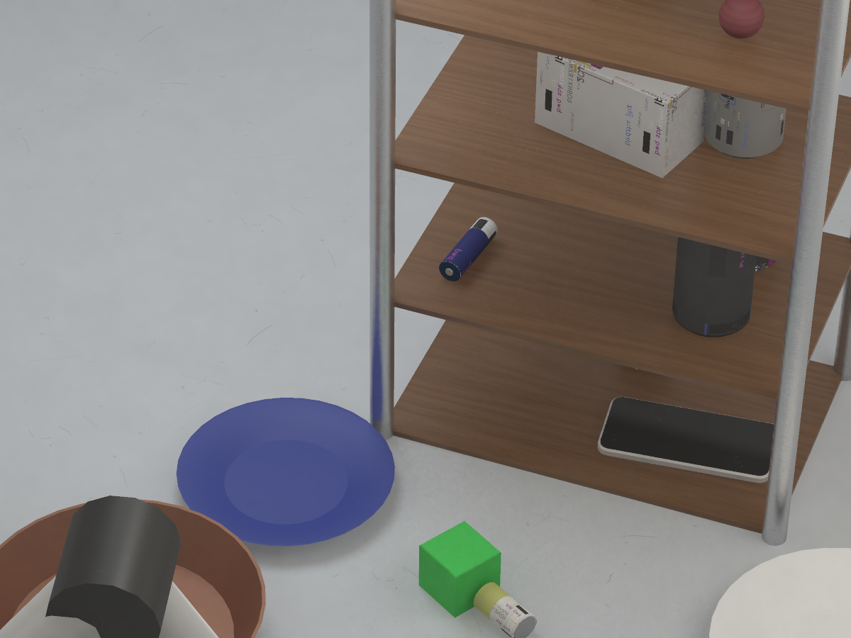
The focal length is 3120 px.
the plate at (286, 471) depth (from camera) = 271 cm.
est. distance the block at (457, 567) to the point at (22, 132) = 78 cm.
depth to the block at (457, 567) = 256 cm.
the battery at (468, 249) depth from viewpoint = 268 cm.
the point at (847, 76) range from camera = 317 cm.
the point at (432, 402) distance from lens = 278 cm.
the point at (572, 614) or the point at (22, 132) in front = The point at (572, 614).
